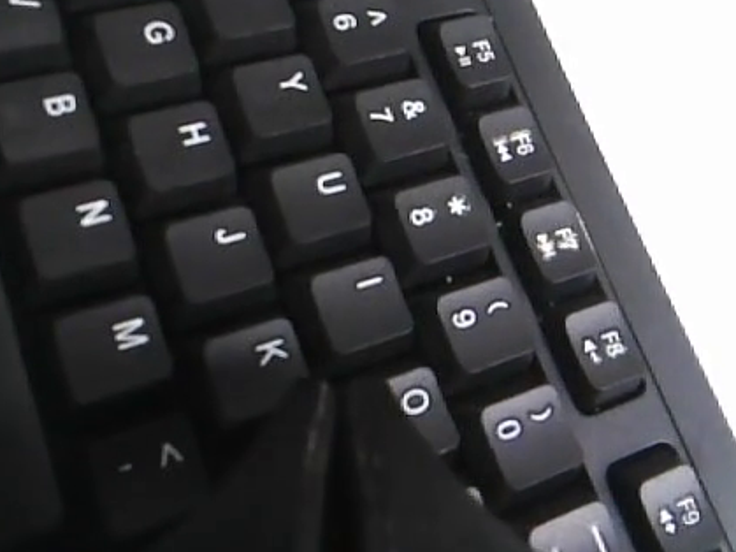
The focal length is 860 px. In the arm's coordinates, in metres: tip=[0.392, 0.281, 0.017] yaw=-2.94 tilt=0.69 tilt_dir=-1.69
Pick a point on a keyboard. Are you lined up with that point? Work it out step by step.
Keyboard: pixel (194, 134)
Spot straight below the gripper: (321, 488)
Gap right in the image: about -0.022 m
Gap up in the image: about 0.054 m
Image right, in the arm's axes = (cos(yaw), sin(yaw)) = (cos(-2.94), sin(-2.94)) = (-0.980, -0.200)
Image up, in the arm's axes = (-sin(yaw), cos(yaw)) = (0.200, -0.980)
Move = gap right * image right + gap up * image up = -0.022 * (-0.980, -0.200) + 0.054 * (0.200, -0.980) = (0.032, -0.049) m
Target = tip + move = (0.392, 0.281) + (0.032, -0.049) = (0.424, 0.232) m
Distance to move = sqrt(0.032^2 + (-0.049)^2) = 0.059 m
Lined up (within 0.02 m)? 0.059 >= 0.02, so no
